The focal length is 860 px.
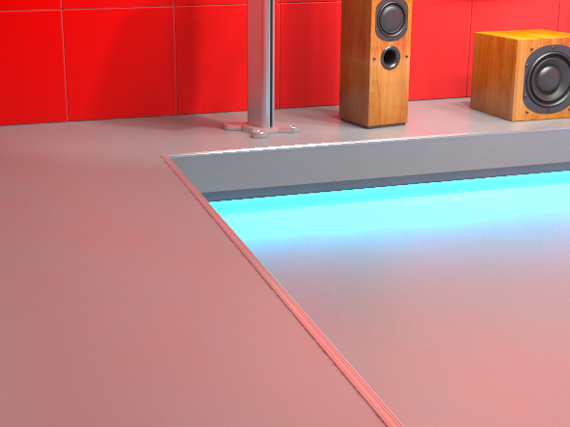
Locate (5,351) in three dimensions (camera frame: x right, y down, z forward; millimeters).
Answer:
(-541, 267, 1642)

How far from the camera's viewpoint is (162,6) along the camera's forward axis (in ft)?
12.3

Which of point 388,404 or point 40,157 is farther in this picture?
point 40,157

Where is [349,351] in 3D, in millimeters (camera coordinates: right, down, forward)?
(163, 351, 2227)

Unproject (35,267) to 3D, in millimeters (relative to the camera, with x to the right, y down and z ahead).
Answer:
(-610, 133, 2066)

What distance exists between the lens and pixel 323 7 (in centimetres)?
401

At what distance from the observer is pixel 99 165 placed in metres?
3.03

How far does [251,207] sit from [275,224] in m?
0.23

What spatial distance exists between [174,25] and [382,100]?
1.00 metres

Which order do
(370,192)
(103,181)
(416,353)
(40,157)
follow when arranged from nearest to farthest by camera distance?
(416,353), (103,181), (40,157), (370,192)

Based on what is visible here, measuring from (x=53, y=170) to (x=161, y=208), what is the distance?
0.63 metres

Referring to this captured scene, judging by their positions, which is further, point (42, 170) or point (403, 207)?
point (403, 207)

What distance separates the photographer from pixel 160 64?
3835 mm

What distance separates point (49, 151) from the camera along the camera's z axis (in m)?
3.22

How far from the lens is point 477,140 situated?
3567 mm

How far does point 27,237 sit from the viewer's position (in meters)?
2.27

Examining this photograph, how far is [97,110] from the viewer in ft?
12.5

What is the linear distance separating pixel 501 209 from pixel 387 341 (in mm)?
1313

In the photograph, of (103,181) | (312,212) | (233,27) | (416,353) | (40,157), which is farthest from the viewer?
(233,27)

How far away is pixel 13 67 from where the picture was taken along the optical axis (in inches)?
143

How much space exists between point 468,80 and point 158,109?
1593mm

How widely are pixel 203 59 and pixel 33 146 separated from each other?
3.17 feet

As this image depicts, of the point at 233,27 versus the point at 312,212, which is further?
the point at 233,27
